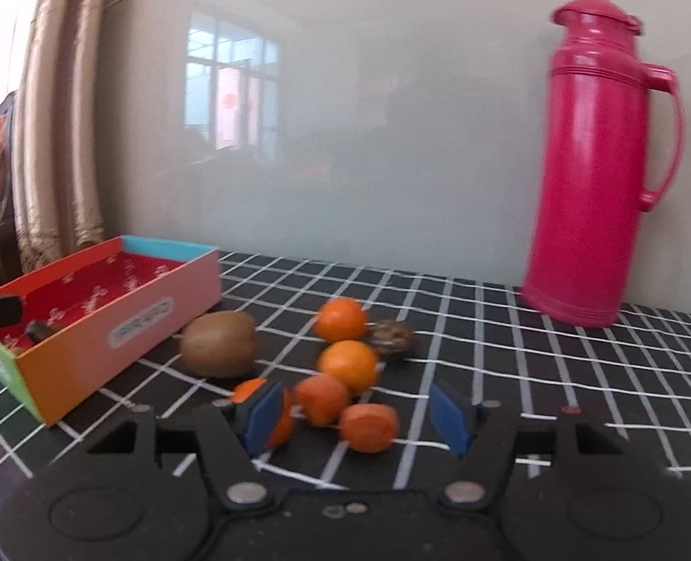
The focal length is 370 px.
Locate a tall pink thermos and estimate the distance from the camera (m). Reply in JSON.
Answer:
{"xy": [599, 170], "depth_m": 0.310}

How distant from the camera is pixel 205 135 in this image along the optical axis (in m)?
0.559

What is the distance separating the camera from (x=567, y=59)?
297mm

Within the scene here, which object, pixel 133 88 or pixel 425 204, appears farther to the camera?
pixel 133 88

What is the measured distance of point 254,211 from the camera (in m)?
0.574

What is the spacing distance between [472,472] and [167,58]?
73.9 centimetres

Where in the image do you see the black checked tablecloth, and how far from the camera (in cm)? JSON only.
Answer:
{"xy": [589, 383], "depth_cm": 25.8}

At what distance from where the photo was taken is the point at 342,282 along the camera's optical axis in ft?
1.489

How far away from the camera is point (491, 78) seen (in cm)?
40.8

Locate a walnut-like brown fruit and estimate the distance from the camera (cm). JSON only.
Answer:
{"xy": [390, 338], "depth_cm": 29.1}

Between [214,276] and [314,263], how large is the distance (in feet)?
0.565

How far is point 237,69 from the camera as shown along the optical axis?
505 millimetres

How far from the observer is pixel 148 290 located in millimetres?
277

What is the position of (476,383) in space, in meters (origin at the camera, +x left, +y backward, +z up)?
(-0.101, -0.267, -0.079)

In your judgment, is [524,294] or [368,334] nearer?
[368,334]

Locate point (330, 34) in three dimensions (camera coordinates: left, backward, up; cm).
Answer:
(2.5, -45.0, 35.6)

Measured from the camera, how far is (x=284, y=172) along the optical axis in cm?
53.9

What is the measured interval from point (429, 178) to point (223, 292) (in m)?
0.303

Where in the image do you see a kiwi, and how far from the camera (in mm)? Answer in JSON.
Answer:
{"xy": [219, 342], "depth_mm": 246}

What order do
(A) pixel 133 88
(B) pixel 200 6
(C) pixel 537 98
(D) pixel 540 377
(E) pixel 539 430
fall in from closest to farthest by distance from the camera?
(E) pixel 539 430, (D) pixel 540 377, (C) pixel 537 98, (B) pixel 200 6, (A) pixel 133 88

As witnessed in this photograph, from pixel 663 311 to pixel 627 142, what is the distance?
27.5cm
